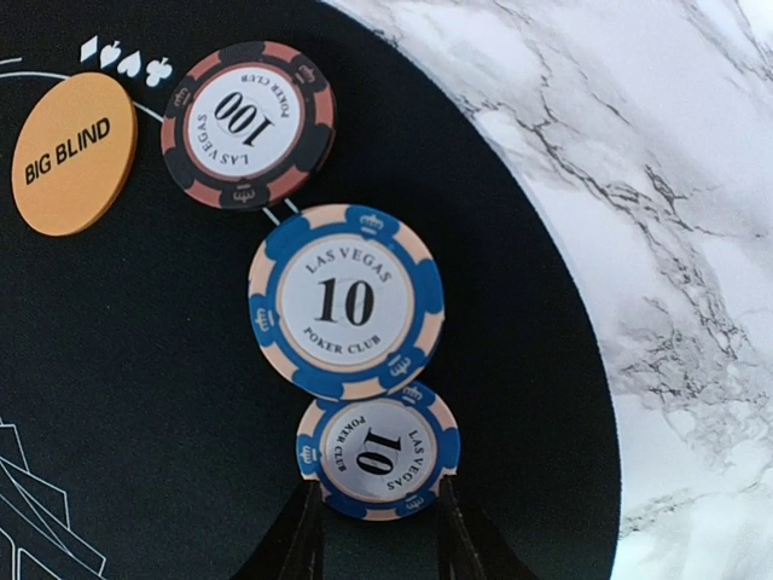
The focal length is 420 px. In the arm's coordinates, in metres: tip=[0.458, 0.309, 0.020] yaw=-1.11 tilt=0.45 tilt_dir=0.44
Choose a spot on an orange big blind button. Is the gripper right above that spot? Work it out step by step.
Orange big blind button: at (74, 156)
Going straight down, the gripper lands at: (381, 498)
Gap right in the image ≈ -0.084 m
Gap up in the image ≈ 0.090 m
Image right, in the arm's axes = (cos(yaw), sin(yaw)) = (cos(-1.11), sin(-1.11)) = (0.445, -0.896)
Image up, in the arm's axes = (-sin(yaw), cos(yaw)) = (0.896, 0.445)
Move = gap right * image right + gap up * image up = -0.084 * (0.445, -0.896) + 0.090 * (0.896, 0.445) = (0.043, 0.115) m
Goal = tip + move = (0.458, 0.309) + (0.043, 0.115) = (0.501, 0.424) m
Length of the move = sqrt(0.043^2 + 0.115^2) = 0.123 m
Lined up (within 0.02 m)? 0.123 >= 0.02, so no
